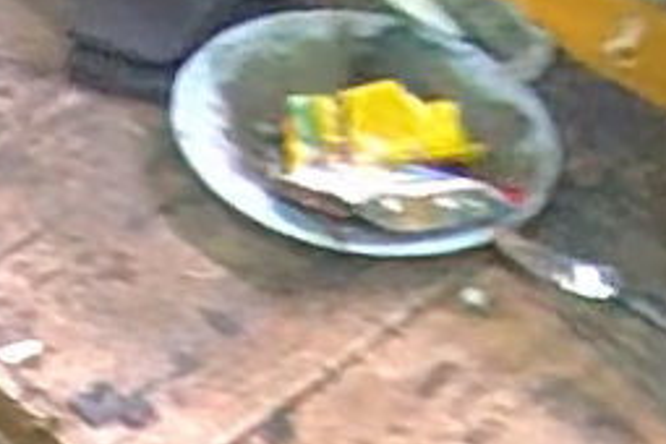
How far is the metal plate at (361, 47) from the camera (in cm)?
76.7
